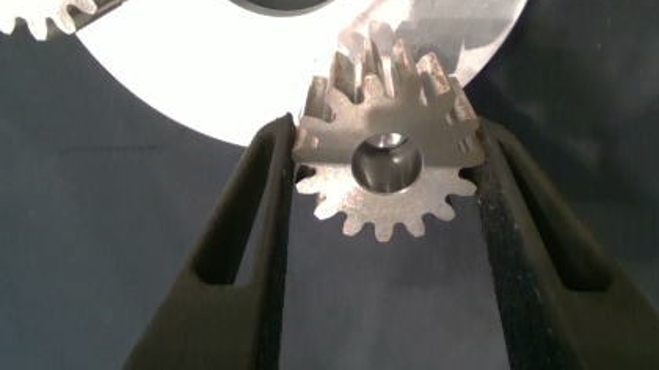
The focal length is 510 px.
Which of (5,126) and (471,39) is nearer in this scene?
(471,39)

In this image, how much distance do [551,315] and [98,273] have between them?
0.188 meters

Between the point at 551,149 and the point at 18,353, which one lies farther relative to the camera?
the point at 18,353

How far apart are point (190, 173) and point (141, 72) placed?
41mm

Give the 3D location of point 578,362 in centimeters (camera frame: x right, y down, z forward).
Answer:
(3.3, 2.3, 6.8)

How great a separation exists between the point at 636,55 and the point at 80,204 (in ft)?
0.636

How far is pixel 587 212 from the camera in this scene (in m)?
0.175

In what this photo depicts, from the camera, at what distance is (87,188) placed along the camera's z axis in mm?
188

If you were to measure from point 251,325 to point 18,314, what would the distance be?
20.7 cm

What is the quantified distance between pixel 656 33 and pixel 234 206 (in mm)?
128

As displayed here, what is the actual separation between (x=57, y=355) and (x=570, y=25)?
0.834ft

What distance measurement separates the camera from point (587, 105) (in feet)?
0.503

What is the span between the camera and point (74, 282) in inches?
8.52

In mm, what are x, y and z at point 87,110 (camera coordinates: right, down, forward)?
(-81, -25, 169)

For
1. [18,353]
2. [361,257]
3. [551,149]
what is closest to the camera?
[551,149]

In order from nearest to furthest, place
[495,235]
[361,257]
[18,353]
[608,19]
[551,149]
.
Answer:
[495,235] < [608,19] < [551,149] < [361,257] < [18,353]

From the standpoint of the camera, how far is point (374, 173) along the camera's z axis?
0.388ft

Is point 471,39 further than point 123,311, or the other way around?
point 123,311

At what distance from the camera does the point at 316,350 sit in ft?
0.747

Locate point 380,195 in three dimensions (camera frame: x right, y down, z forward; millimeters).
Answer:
(11, 2, 113)

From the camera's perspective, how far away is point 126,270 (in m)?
0.210

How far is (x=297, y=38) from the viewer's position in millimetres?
143

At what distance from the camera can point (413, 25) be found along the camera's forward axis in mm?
139
